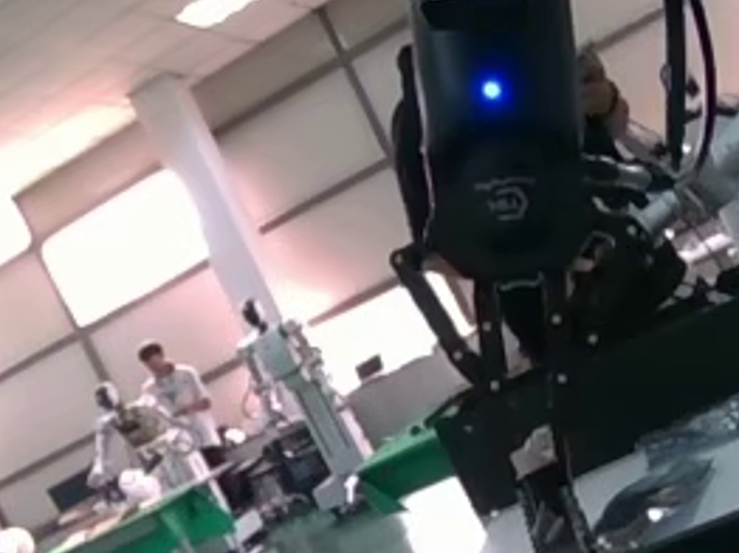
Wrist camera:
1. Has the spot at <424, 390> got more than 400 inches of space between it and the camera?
no
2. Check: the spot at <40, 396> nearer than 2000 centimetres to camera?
yes
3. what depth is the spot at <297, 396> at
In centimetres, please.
647.8 centimetres
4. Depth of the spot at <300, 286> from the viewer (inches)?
311.5 inches
